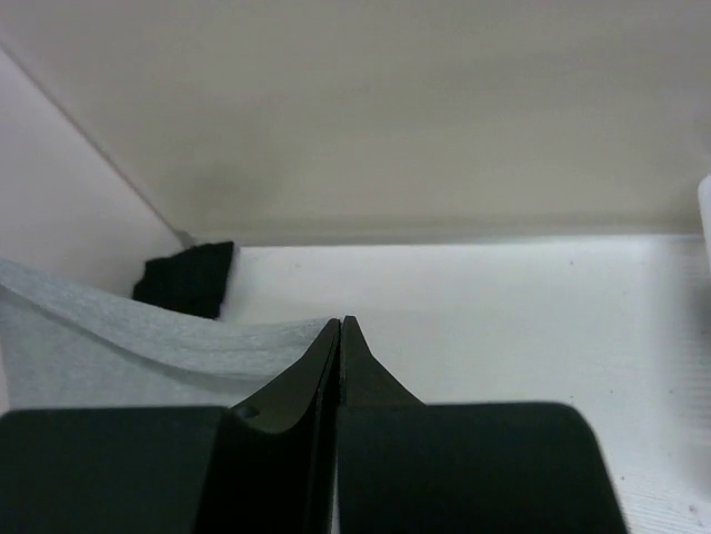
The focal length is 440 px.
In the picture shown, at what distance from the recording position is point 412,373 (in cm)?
60.8

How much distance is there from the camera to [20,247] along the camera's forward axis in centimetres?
71.6

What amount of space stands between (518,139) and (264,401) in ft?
1.835

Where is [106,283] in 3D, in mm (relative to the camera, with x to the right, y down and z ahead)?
(-500, 24, 861)

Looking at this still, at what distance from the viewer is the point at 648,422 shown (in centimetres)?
48.1

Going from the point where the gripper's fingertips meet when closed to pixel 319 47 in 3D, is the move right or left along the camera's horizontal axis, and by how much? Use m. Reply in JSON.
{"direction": "left", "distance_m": 0.041}

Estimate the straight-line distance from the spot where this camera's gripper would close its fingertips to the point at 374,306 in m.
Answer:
0.549

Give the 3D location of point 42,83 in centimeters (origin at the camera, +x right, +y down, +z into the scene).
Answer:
(-51.0, -30.3, 69.9)

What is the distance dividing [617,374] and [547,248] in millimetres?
210

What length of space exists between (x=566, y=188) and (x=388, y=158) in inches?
9.95

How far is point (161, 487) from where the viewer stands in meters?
0.030

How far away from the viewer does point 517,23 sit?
17.37 inches

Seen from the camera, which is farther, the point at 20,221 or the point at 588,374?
the point at 20,221

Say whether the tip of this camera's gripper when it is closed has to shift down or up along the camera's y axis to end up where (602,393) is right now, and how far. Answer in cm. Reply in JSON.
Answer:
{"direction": "down", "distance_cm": 12.6}

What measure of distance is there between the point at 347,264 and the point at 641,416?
474 mm

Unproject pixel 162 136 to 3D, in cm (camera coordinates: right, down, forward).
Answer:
(-32.8, -22.7, 73.1)

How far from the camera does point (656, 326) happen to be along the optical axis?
1.770ft

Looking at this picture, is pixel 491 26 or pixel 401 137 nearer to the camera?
pixel 491 26

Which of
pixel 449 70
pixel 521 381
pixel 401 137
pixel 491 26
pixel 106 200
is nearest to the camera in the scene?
pixel 491 26

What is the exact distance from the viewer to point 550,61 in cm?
46.5

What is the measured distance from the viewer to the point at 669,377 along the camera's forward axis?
0.501 metres

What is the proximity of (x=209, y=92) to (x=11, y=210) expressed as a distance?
0.392m

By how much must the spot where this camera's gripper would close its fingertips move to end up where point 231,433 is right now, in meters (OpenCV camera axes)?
(-0.005, -0.006, -0.114)

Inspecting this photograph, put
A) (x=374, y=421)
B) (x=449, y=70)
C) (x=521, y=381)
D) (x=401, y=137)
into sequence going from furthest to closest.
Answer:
(x=401, y=137)
(x=521, y=381)
(x=449, y=70)
(x=374, y=421)

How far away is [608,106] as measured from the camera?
49.0 cm

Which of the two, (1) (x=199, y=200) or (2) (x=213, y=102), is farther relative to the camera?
(1) (x=199, y=200)

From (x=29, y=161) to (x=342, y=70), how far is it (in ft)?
1.868
